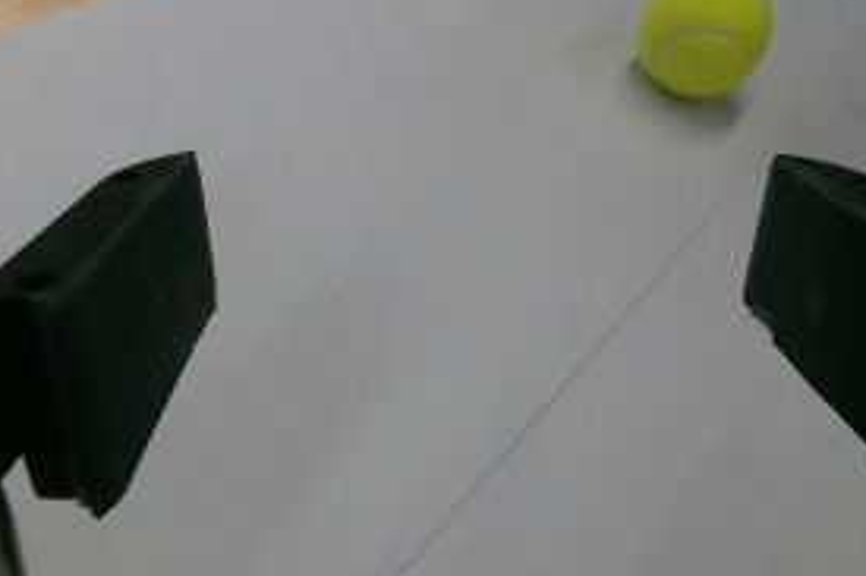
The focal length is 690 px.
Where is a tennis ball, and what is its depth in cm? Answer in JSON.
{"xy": [706, 26], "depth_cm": 33.3}
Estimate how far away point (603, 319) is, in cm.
27.9
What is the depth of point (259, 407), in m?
0.23
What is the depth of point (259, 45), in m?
0.35
